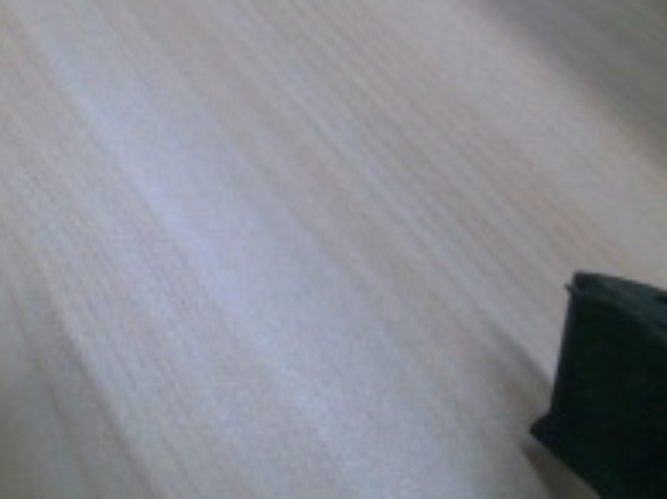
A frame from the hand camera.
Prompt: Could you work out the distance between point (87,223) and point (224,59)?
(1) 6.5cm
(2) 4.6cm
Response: 2

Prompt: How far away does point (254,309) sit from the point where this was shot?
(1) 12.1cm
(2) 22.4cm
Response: 1

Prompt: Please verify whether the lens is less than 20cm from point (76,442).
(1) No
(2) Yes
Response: 2

